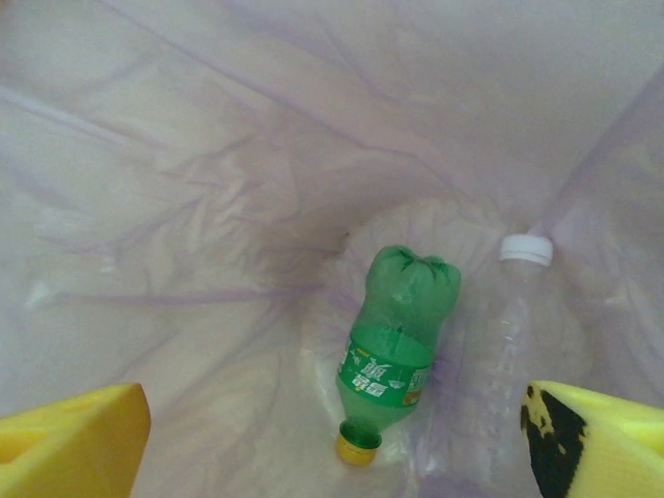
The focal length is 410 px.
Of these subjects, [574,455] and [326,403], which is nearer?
[574,455]

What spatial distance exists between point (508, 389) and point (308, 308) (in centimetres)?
17.0

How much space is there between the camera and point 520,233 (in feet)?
1.000

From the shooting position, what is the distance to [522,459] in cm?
29.3

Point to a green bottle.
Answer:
(399, 343)

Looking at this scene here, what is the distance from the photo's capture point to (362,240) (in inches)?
13.52

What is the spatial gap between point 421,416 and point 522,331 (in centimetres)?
10.2

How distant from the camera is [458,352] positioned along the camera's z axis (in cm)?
31.5

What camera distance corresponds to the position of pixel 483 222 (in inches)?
12.38

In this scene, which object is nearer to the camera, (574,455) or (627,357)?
(574,455)

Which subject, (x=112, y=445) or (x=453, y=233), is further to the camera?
(x=453, y=233)

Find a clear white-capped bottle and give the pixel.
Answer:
(514, 323)

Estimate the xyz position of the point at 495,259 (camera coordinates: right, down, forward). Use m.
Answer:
(0.129, 0.007, 0.311)

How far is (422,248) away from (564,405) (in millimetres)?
256

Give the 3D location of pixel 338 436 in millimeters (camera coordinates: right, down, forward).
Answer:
(9, 152, 332)

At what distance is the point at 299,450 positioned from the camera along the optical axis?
13.84 inches

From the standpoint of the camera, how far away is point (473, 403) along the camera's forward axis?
0.308 metres

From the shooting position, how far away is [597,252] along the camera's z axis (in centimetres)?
28.4

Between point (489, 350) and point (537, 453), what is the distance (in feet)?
0.774
